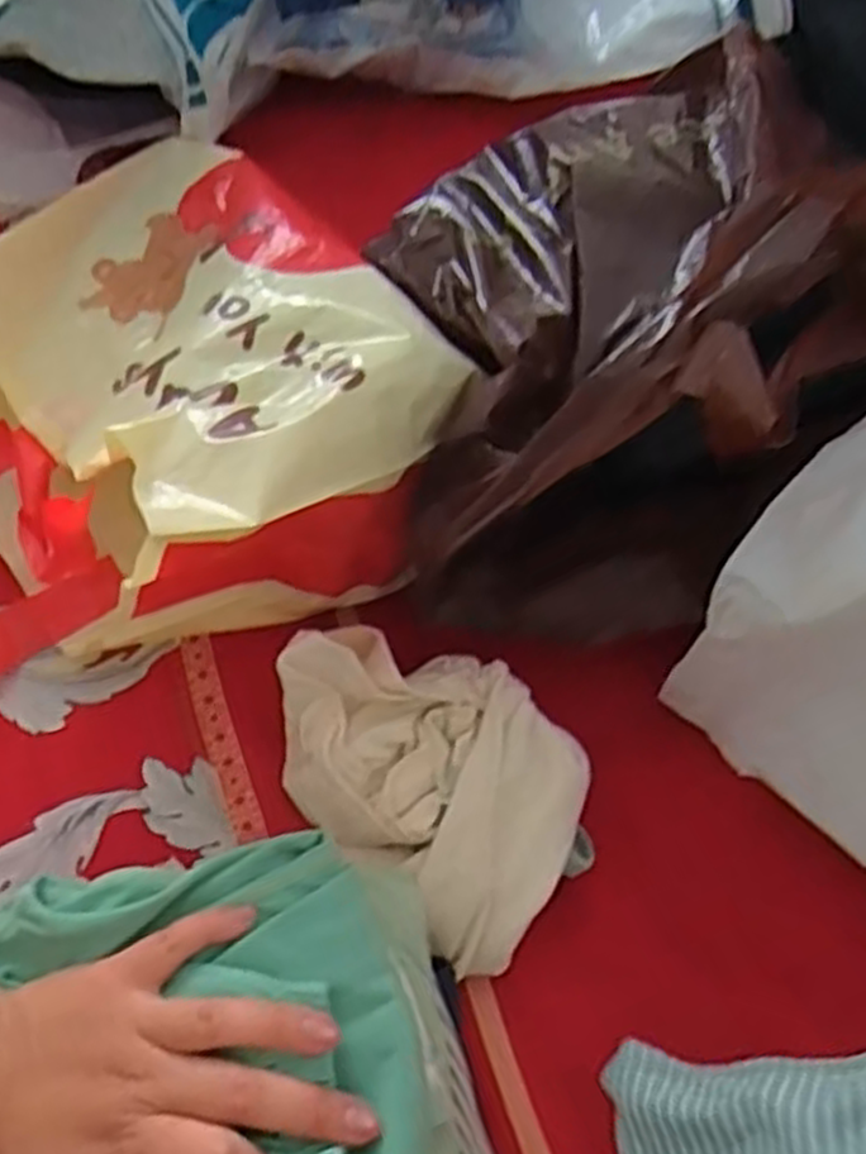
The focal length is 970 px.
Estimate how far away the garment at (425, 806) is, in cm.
48.6
